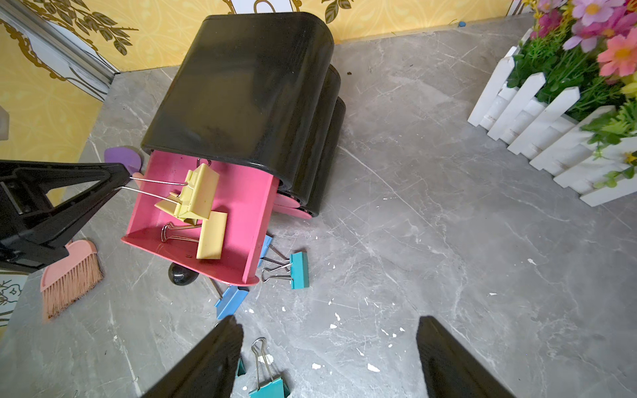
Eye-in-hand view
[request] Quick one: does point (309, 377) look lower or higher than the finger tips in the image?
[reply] Lower.
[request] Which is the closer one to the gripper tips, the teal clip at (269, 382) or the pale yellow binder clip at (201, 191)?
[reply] The pale yellow binder clip.
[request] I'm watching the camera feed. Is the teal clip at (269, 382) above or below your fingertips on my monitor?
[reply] Below.
